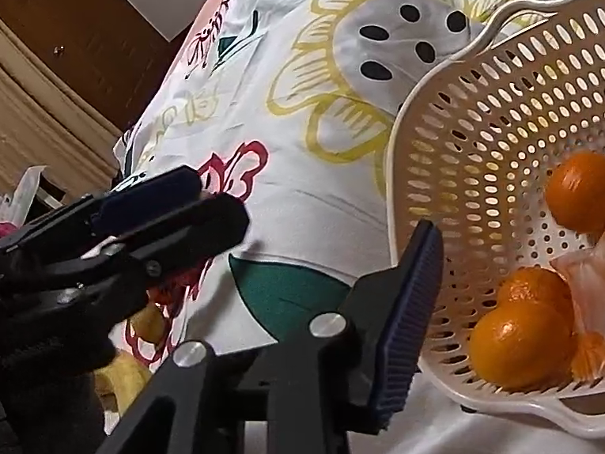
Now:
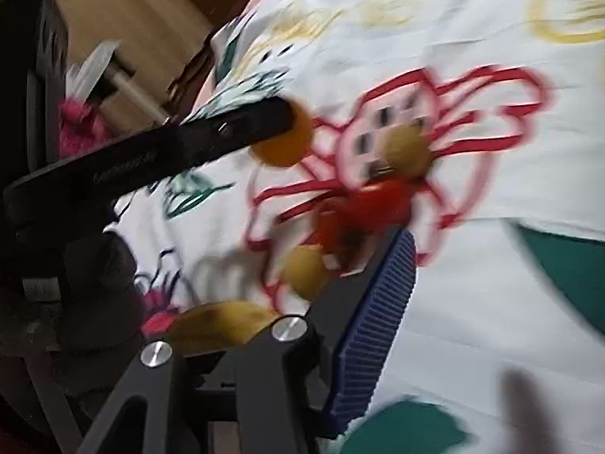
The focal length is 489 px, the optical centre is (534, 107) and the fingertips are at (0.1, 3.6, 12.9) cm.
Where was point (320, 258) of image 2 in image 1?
[158, 311]
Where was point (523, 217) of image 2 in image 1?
[234, 252]
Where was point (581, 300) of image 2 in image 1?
[257, 308]
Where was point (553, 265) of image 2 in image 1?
[246, 285]
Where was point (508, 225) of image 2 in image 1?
[230, 259]
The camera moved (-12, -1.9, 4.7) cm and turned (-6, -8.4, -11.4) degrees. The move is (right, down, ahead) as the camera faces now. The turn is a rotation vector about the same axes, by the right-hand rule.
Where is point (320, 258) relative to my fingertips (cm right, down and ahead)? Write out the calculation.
In image 1: (158, 311)
Lens distortion: too large to triangulate
Estimated depth ≈ 21.7 cm
Right of the camera ≈ -10.6 cm
Down from the camera ≈ 7.5 cm
Offset = (right, down, depth) - fingertips = (-10.6, 7.5, 21.7) - (0.1, 3.6, 12.9) = (-10.7, 3.9, 8.8) cm
Between the fingers? no
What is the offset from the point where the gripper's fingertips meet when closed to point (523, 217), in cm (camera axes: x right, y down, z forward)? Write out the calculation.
In image 1: (234, 252)
Lens distortion: too large to triangulate
Estimated depth ≈ 17.7 cm
Right of the camera = (x - centre x) · depth / focal length = (523 - 534) · 17.7 / 489 = -0.4 cm
Down from the camera = (y - centre y) · depth / focal length = (217 - 107) · 17.7 / 489 = 4.0 cm
Offset = (right, down, depth) - fingertips = (-0.4, 4.0, 17.7) - (0.1, 3.6, 12.9) = (-0.5, 0.4, 4.8) cm
Between the fingers? no
